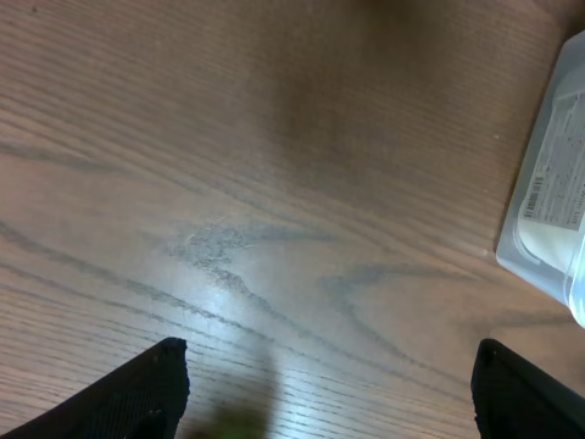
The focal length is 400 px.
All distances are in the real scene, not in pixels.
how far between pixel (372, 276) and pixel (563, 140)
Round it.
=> 0.14 m
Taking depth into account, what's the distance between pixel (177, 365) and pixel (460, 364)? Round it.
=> 0.25 m
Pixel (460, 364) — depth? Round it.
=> 0.28 m
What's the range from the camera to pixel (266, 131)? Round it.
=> 0.26 m
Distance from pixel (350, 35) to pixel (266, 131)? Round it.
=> 0.08 m
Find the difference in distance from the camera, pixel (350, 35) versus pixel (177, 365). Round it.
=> 0.15 m
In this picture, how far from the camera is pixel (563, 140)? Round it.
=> 0.21 m
